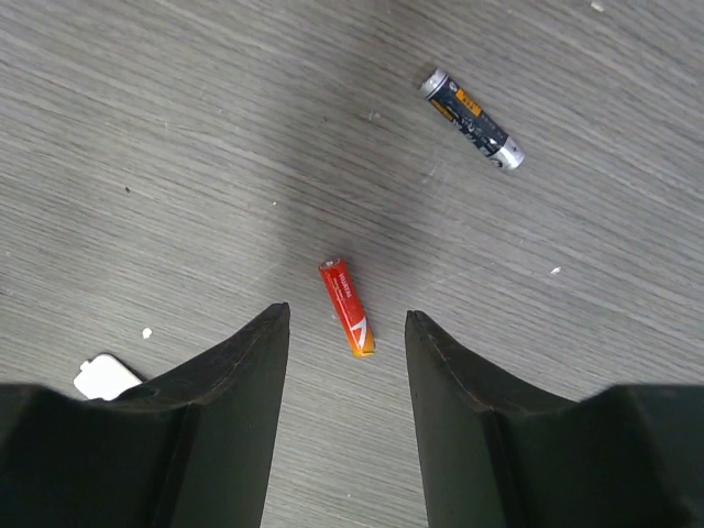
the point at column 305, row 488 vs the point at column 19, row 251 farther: The point at column 305, row 488.
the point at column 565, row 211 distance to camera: 160 mm.
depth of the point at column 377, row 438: 209 mm.
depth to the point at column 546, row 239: 164 mm.
